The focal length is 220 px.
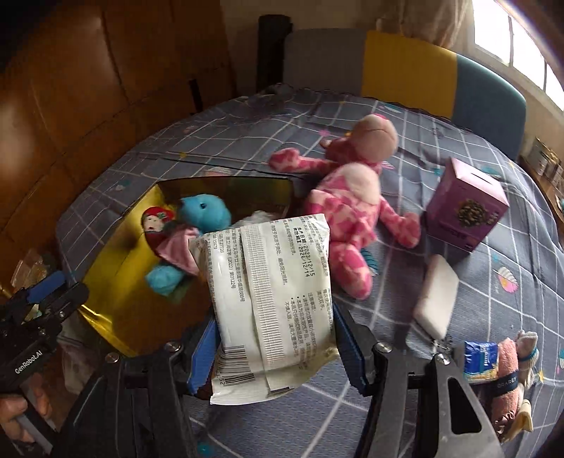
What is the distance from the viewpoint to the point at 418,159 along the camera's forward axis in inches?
16.77

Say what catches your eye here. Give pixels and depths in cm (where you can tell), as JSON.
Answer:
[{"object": "small pink rolled toy", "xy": [510, 366]}, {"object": "purple carton", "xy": [465, 208]}, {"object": "white printed packet", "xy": [275, 275], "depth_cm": 10.4}, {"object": "pink spotted plush", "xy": [352, 208], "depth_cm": 21.9}]

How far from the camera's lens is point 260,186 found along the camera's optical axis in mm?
310

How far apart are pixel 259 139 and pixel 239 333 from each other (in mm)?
487

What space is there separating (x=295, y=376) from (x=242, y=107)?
86.7cm

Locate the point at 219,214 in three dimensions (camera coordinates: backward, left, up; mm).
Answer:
(-272, 74, 42)

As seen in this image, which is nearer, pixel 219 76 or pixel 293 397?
pixel 293 397

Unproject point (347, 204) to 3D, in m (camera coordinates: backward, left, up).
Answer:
(-0.219, -0.074, 0.044)

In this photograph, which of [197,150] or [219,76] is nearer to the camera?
[197,150]

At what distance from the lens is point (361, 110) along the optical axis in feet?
1.715

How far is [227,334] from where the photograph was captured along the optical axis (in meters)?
0.094

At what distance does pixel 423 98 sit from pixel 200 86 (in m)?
1.115

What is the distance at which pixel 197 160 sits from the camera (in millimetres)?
475

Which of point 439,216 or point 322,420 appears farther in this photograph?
point 439,216

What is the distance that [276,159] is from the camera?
26.7 centimetres

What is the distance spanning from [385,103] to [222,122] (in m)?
0.558

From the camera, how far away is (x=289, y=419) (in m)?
0.160

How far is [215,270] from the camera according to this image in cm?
10.3
